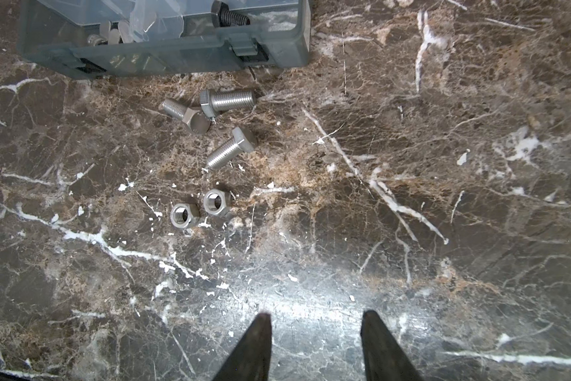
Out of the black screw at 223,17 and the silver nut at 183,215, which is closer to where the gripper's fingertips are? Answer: the silver nut
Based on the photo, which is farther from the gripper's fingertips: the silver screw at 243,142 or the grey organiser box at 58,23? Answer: the grey organiser box
